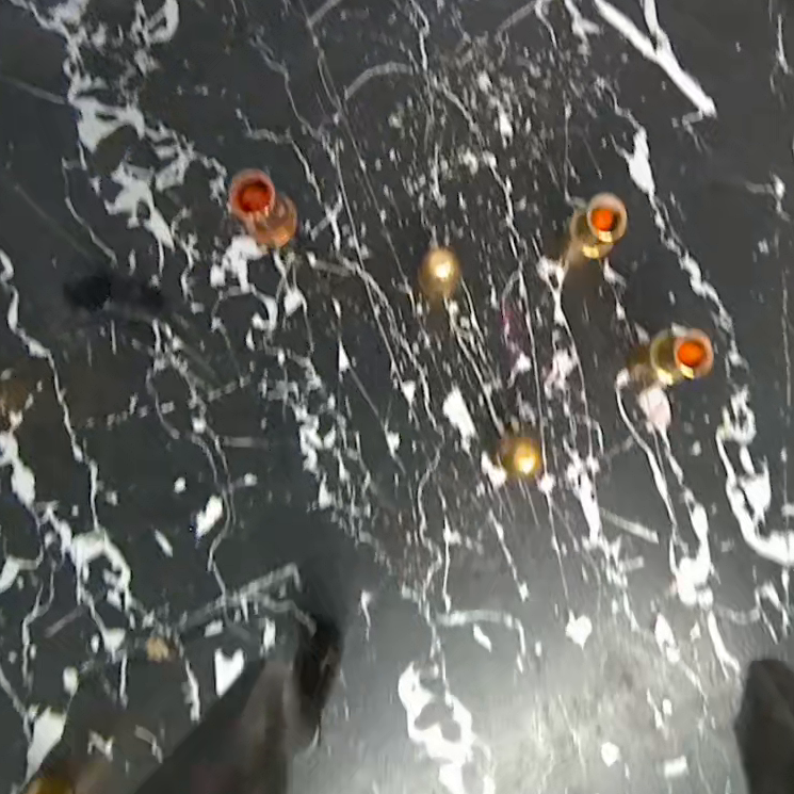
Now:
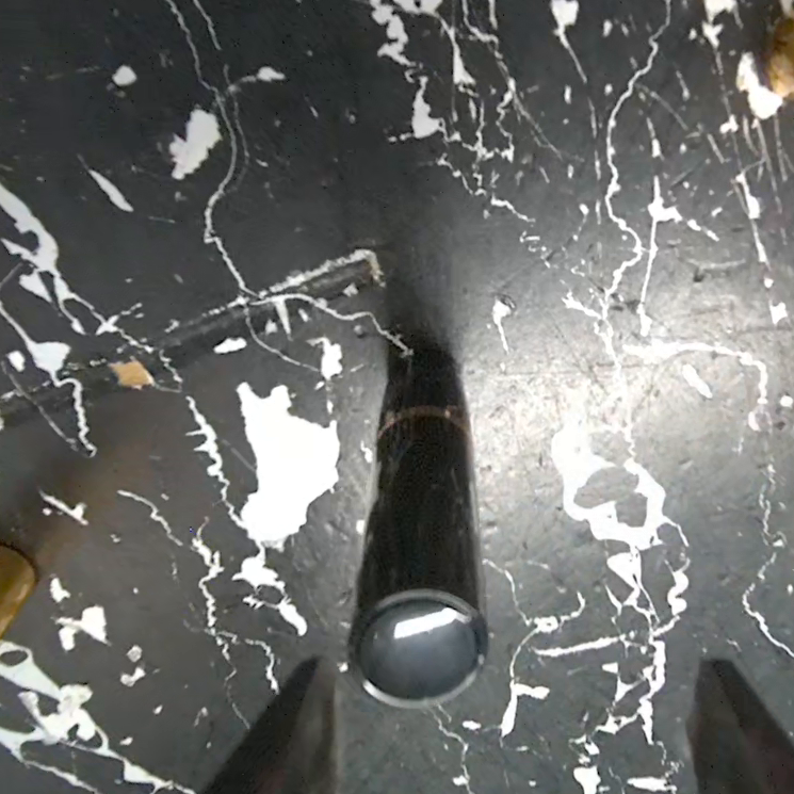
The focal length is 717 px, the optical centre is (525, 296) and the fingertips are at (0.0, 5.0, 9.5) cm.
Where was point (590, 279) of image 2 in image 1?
[415, 579]
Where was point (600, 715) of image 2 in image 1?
out of view
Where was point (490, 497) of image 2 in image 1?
[361, 726]
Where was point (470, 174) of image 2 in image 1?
[348, 523]
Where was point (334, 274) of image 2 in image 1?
[274, 581]
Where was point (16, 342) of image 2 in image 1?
[97, 632]
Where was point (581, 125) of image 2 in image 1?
[404, 494]
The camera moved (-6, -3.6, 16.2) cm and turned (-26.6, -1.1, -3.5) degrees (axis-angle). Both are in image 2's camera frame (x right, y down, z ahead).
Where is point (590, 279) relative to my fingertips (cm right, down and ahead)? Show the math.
In image 1: (415, 579)
Lens distortion: small
Corrected for the turn = (415, 579) rotated by (26.6, 1.1, 3.5) degrees = (430, 226)
Parallax in x = 430 - 590 = -160 px
Pixels from centre = 430 - 525 = -95 px
Depth = (focal length * move right - pixels from centre * move ahead) / parallax = (717 * (-6) - (-95) * 16.2) / (-160) = (-4302 - (-1539)) / (-160) = -2763 / (-160) = 17.3 cm
Right of the camera = (x - centre x) * depth / focal length = (590 - 525) * 17.3 / 717 = 1.6 cm
Down from the camera = (y - centre y) * depth / focal length = (279 - 296) * 17.3 / 717 = -0.4 cm
Offset = (right, down, depth) - fingertips = (1.6, -0.4, 17.3) - (0.0, 5.0, 9.5) = (1.6, -5.4, 7.8) cm
Between the fingers? no
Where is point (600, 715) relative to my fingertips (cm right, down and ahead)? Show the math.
In image 1: out of view, so can't triangulate
Depth by eye ≈ 21.3 cm
Right of the camera ≈ 2.3 cm
Down from the camera ≈ 11.7 cm
Offset = (right, down, depth) - fingertips = (2.3, 11.7, 21.3) - (0.0, 5.0, 9.5) = (2.3, 6.7, 11.8) cm
Between the fingers? no
